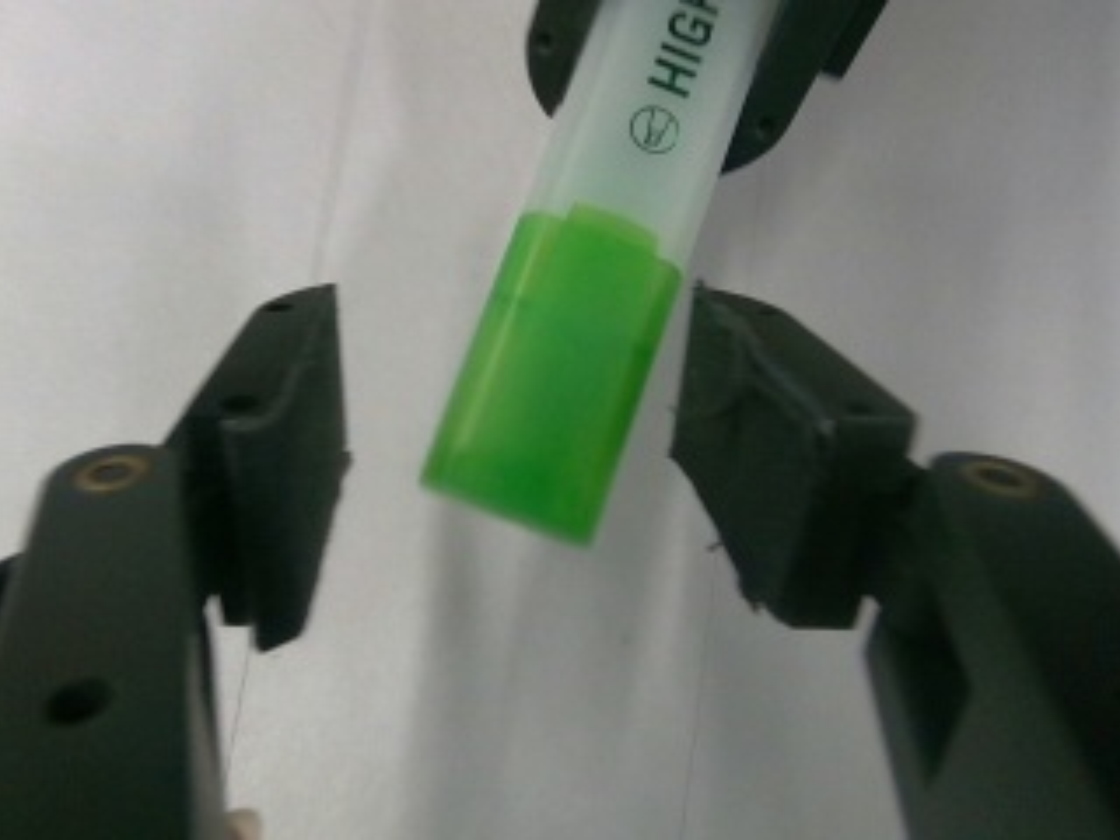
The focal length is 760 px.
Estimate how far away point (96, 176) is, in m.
0.17
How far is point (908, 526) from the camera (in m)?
0.08
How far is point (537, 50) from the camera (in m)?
0.12
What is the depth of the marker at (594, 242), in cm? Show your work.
Real size ≈ 2.3 cm
Endpoints: (523, 218), (681, 273)
Size in the image = √((681 - 523)² + (273 - 218)²) = 167 px
Distance from the camera = focal length × real size / size in the image = 760 × 2.3 / 167 = 10.5 cm
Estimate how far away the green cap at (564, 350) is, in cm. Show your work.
Real size ≈ 4.2 cm
Endpoints: (504, 512), (615, 217)
Size in the image = √((615 - 504)² + (512 - 217)²) = 315 px
Distance from the camera = focal length × real size / size in the image = 760 × 4.2 / 315 = 10.1 cm
